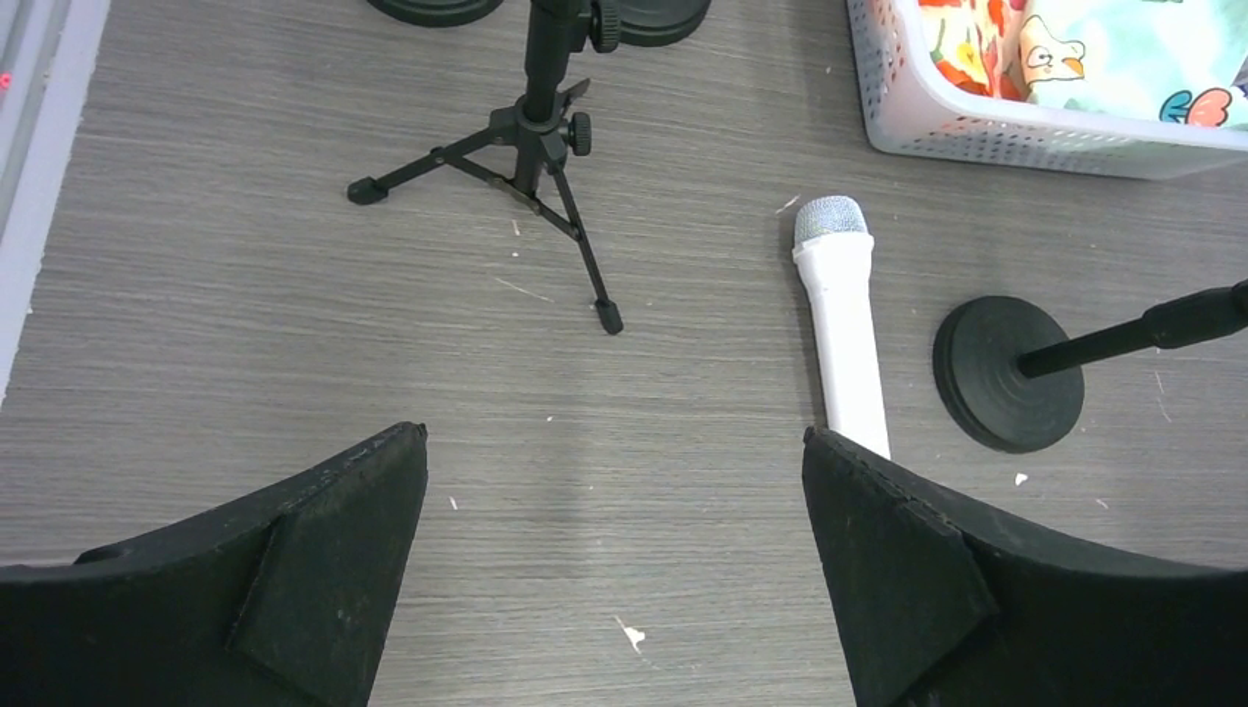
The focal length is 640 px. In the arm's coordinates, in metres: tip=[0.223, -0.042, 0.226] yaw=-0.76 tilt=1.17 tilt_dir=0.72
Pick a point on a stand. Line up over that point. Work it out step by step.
Stand: at (1007, 360)
Where the gripper would land: (533, 497)
Gap right in the image ~ 0.308 m
Gap up in the image ~ 0.093 m
Image right, in the arm's axes = (cos(yaw), sin(yaw)) = (cos(-0.76), sin(-0.76)) = (0.725, -0.689)
Image up, in the arm's axes = (-sin(yaw), cos(yaw)) = (0.689, 0.725)
Move = gap right * image right + gap up * image up = 0.308 * (0.725, -0.689) + 0.093 * (0.689, 0.725) = (0.287, -0.145) m
Goal = tip + move = (0.223, -0.042) + (0.287, -0.145) = (0.510, -0.187) m
Distance to move = sqrt(0.287**2 + (-0.145)**2) = 0.322 m
Lined up to begin with (within 0.02 m)? 0.322 >= 0.02, so no
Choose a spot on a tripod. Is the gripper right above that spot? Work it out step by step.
Tripod: at (534, 128)
Where the gripper would land: (533, 497)
Gap right in the image ~ -0.015 m
Gap up in the image ~ 0.168 m
Image right, in the arm's axes = (cos(yaw), sin(yaw)) = (cos(-0.76), sin(-0.76)) = (0.725, -0.689)
Image up, in the arm's axes = (-sin(yaw), cos(yaw)) = (0.689, 0.725)
Move = gap right * image right + gap up * image up = -0.015 * (0.725, -0.689) + 0.168 * (0.689, 0.725) = (0.105, 0.132) m
Goal = tip + move = (0.223, -0.042) + (0.105, 0.132) = (0.328, 0.090) m
Distance to move = sqrt(0.105**2 + 0.132**2) = 0.169 m
Lined up (within 0.02 m)? 0.169 >= 0.02, so no
